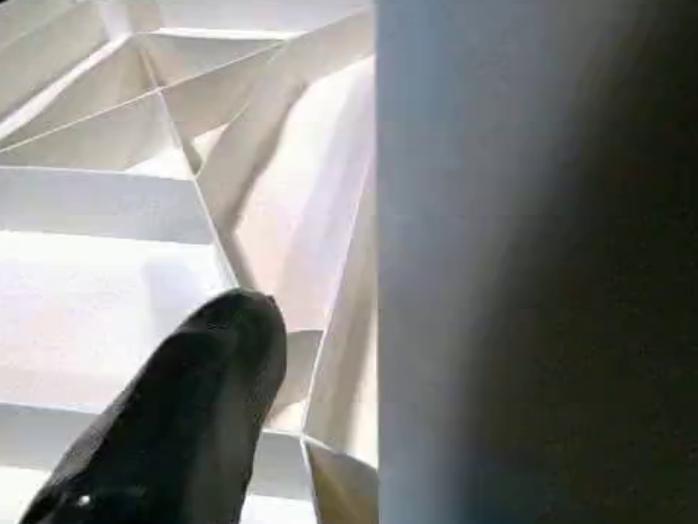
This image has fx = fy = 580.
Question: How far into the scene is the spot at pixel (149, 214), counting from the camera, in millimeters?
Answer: 257 mm

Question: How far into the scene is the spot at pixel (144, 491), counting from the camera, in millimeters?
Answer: 56 mm

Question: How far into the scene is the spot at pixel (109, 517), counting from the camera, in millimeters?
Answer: 54 mm

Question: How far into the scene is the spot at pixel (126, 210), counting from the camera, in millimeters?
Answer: 258 mm

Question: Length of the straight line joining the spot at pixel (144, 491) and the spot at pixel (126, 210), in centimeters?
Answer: 22.0 cm

